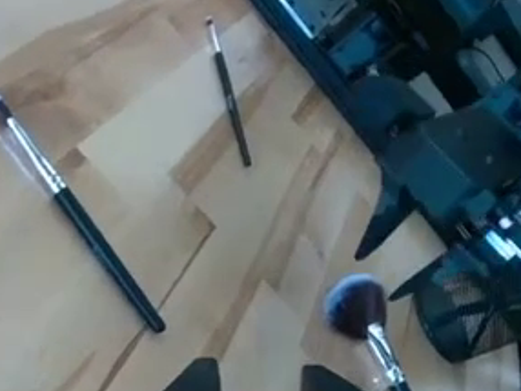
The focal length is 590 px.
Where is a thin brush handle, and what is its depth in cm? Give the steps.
Position in the image: (66, 199)
Edge pixels: (60, 192), (161, 330)
Size in pixels = sqrt((161 - 60)^2 + (330 - 192)^2) = 171 px
Real size: about 8.2 cm
Distance = focal length * real size / size in pixels = 590 * 8.2 / 171 = 28.3 cm
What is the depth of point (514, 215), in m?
0.315
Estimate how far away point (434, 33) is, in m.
0.514
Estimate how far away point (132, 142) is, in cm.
33.8
